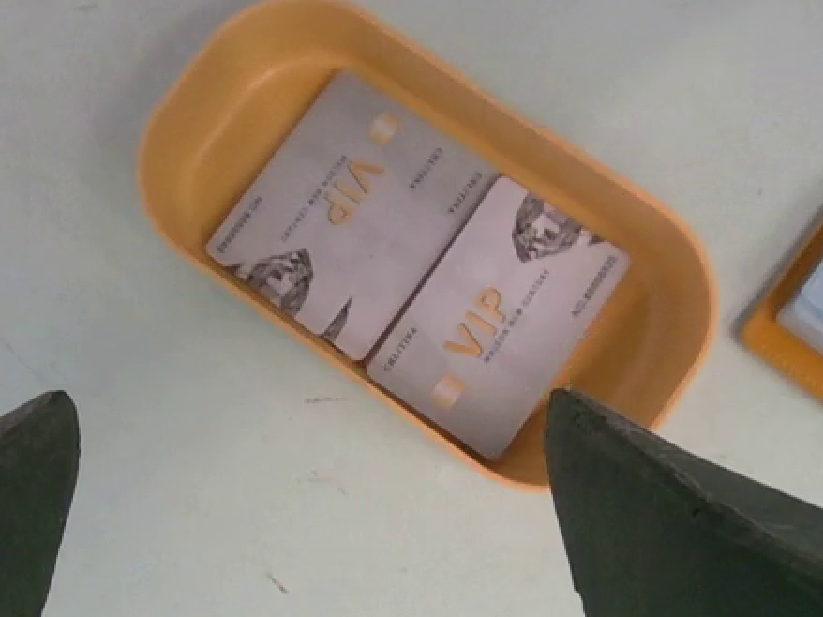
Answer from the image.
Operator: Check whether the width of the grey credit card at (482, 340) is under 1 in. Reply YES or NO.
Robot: NO
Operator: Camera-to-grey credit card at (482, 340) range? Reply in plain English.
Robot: Depth: 11.0 in.
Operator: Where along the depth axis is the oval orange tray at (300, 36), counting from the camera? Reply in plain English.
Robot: Looks like 11.4 in.
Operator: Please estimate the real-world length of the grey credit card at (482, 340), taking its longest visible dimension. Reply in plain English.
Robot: Estimated 3.3 in.
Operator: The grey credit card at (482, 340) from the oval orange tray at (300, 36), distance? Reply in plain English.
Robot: About 5.0 in.
